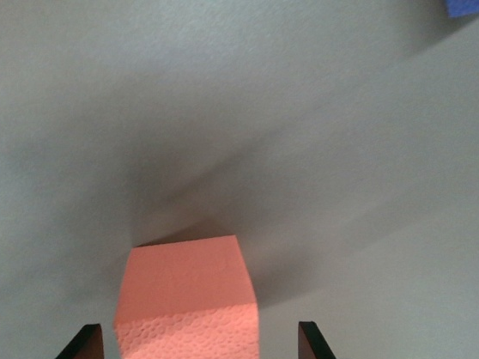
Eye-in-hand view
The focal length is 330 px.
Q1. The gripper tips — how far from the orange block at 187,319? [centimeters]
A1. Something like 3.8 centimeters.

